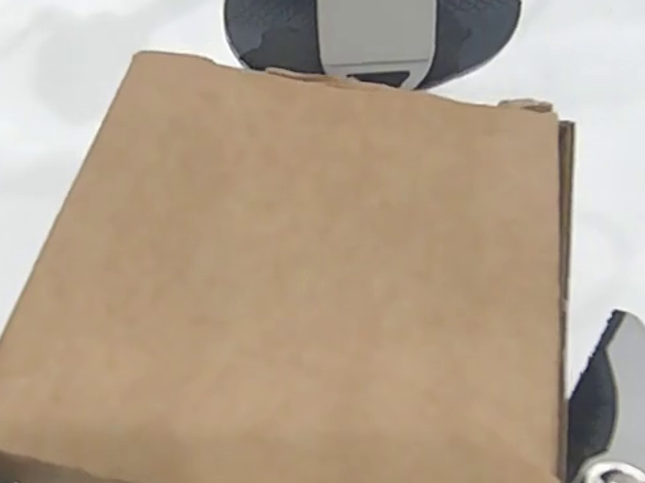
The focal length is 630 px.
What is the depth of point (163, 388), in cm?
8.6
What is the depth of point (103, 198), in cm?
10.5
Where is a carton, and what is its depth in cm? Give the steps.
Pixel: (294, 333)
Opposite edges: (21, 293), (562, 369)
Apparent span = √((562 − 21)² + (369 − 293)²) = 546 px
Real span ≈ 8.0 cm
Distance = focal length × real span ÷ apparent span = 630 × 8.0 ÷ 546 = 9.2 cm
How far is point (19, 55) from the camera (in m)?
0.238
